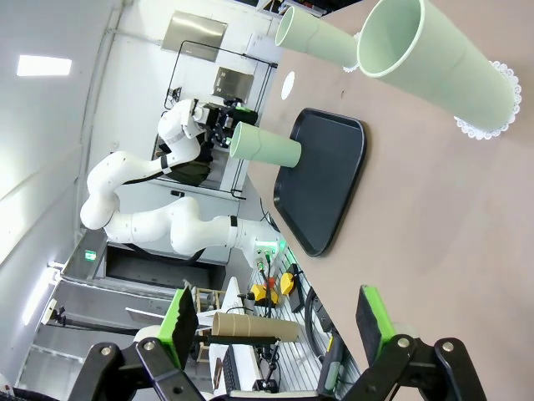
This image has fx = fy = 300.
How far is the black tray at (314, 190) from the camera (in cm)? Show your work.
Actual span ≈ 26.6 cm
Opposite edges: (298, 240), (337, 115)
Apparent span = sqrt((337 - 298)^2 + (240 - 115)^2) = 131 px
Distance from the camera = focal length * actual span / apparent span = 300 * 26.6 / 131 = 60.9 cm
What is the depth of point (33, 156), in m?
2.243
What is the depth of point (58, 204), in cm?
309.0
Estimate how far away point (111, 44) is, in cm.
335.3
